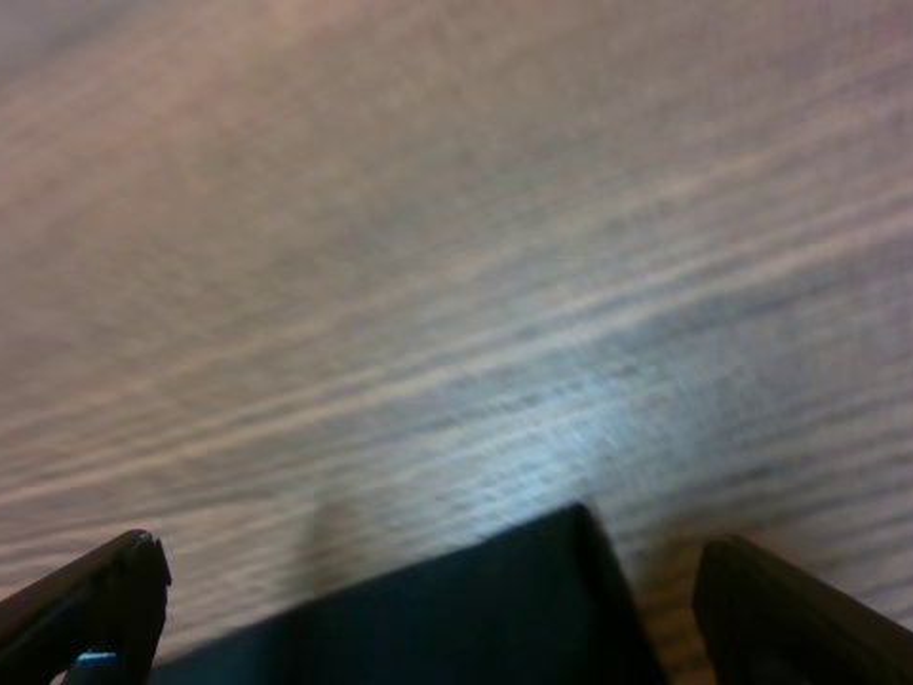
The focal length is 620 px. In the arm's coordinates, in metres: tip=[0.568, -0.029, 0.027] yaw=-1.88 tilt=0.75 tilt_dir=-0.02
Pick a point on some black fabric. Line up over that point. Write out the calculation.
Black fabric: at (508, 611)
Where the gripper would land: (474, 555)
Error right in the image ≈ 0.007 m
Error up in the image ≈ -0.010 m
Image right, in the arm's axes = (cos(yaw), sin(yaw)) = (cos(-1.88), sin(-1.88)) = (-0.304, -0.953)
Image up, in the arm's axes = (-sin(yaw), cos(yaw)) = (0.953, -0.304)
Move = error right · image right + error up · image up = 0.007 · (-0.304, -0.953) + (-0.010) · (0.953, -0.304) = (-0.012, -0.004) m
New position = tip + move = (0.568, -0.029) + (-0.012, -0.004) = (0.556, -0.033) m
Length of the move = √((-0.012)² + (-0.004)²) = 0.013 m
Lined up before moving (within 0.02 m)? 0.013 < 0.02, so yes
